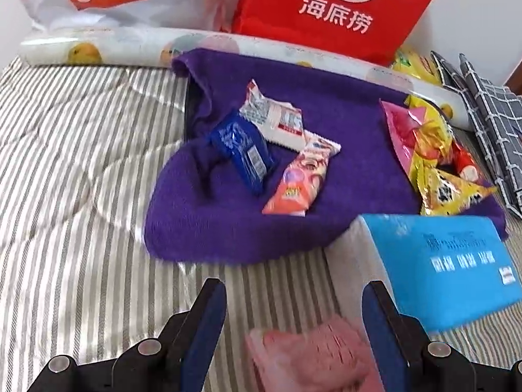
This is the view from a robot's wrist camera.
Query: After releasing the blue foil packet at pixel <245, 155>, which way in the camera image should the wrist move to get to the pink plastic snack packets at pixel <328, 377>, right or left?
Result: Right
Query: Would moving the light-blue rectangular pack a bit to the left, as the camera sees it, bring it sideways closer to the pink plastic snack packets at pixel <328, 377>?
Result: Yes
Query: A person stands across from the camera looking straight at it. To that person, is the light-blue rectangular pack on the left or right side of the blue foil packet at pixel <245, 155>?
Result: Left
